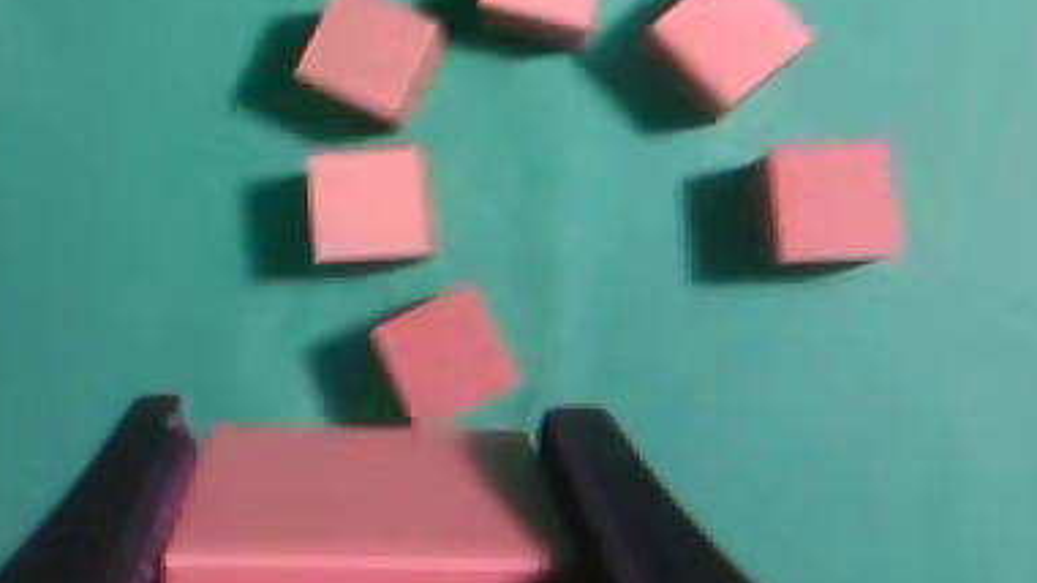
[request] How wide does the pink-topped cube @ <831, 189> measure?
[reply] 3.2 cm
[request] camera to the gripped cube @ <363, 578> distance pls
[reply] 9.4 cm
